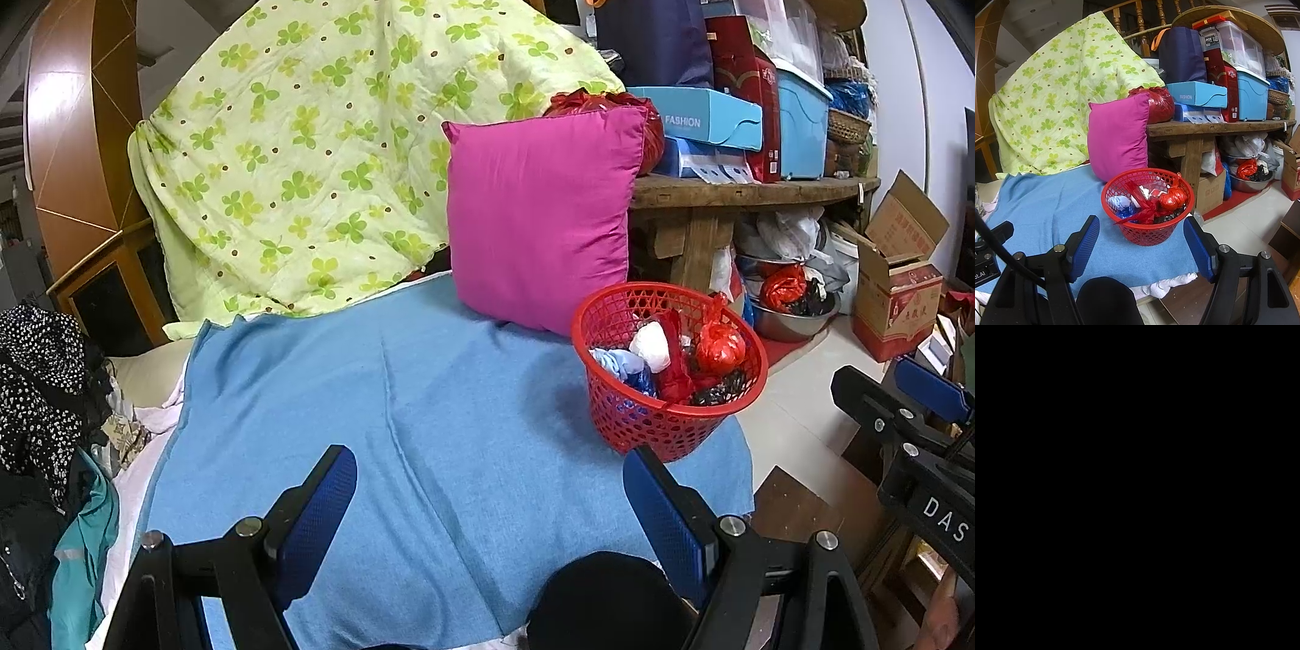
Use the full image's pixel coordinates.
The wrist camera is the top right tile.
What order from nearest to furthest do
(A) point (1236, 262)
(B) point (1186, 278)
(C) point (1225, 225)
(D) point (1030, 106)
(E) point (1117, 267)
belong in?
(A) point (1236, 262), (E) point (1117, 267), (B) point (1186, 278), (C) point (1225, 225), (D) point (1030, 106)

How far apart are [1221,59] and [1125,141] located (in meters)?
0.648

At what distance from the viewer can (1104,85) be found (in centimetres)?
80.7

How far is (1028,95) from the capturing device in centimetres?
95.9

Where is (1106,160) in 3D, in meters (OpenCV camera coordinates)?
(-0.120, -0.007, 0.586)

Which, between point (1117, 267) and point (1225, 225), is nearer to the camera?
point (1117, 267)

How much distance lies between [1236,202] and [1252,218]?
203 mm

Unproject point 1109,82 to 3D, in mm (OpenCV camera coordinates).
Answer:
(-158, -463, 788)

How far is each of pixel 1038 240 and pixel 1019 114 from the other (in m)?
1.101

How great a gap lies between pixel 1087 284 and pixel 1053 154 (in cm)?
98.7

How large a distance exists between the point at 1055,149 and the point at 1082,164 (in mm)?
274

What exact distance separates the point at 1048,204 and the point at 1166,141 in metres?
0.589

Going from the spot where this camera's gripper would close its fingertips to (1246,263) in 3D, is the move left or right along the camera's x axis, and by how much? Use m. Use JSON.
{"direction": "right", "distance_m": 0.063}

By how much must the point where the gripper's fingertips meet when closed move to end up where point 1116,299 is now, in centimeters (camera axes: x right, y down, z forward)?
(-5.0, 24.2, 10.1)

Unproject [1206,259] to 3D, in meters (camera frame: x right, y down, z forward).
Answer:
(0.041, 0.057, 0.072)

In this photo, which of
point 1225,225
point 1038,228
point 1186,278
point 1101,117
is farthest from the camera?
point 1225,225

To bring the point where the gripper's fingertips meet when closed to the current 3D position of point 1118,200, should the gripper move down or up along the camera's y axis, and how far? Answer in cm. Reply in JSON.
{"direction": "down", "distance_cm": 5.0}

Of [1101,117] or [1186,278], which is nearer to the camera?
[1186,278]

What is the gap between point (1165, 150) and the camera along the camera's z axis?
682 millimetres

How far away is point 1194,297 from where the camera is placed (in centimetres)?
33.5

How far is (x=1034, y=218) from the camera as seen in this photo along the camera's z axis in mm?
504

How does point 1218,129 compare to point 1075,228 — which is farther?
point 1218,129

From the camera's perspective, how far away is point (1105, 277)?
0.984ft

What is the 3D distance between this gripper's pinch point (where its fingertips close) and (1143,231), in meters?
0.218

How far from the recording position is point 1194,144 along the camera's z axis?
667 mm

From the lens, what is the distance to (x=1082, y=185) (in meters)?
0.711

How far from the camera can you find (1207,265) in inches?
2.66
